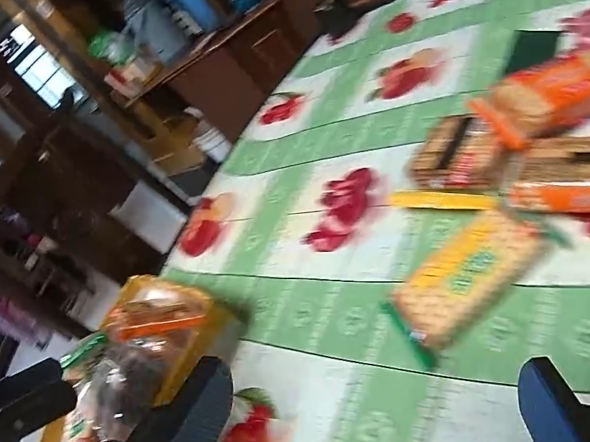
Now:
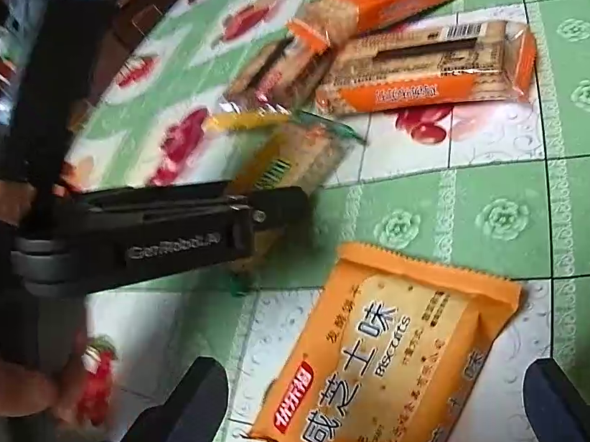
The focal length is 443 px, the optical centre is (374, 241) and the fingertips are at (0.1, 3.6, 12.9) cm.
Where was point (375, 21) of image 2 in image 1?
[565, 118]
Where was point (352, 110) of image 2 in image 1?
[545, 209]
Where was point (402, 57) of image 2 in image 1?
out of view
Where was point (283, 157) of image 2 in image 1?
[488, 248]
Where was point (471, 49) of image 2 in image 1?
out of view
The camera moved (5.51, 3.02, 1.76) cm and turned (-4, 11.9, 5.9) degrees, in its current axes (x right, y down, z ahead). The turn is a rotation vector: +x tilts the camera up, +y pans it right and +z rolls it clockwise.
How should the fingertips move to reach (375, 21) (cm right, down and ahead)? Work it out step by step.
In image 1: (565, 118)
Lens distortion: too large to triangulate
Estimated depth ≈ 25.2 cm
Right of the camera ≈ 0.1 cm
Down from the camera ≈ -13.8 cm
Offset = (right, down, depth) - fingertips = (0.1, -13.8, 25.2) - (0.1, 3.6, 12.9) = (0.0, -17.4, 12.3) cm
Between the fingers? no
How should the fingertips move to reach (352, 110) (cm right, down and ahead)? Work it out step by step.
In image 1: (545, 209)
Lens distortion: too large to triangulate
Estimated depth ≈ 24.1 cm
Right of the camera ≈ -1.3 cm
Down from the camera ≈ -7.4 cm
Offset = (right, down, depth) - fingertips = (-1.3, -7.4, 24.1) - (0.1, 3.6, 12.9) = (-1.4, -11.0, 11.2) cm
Between the fingers? no
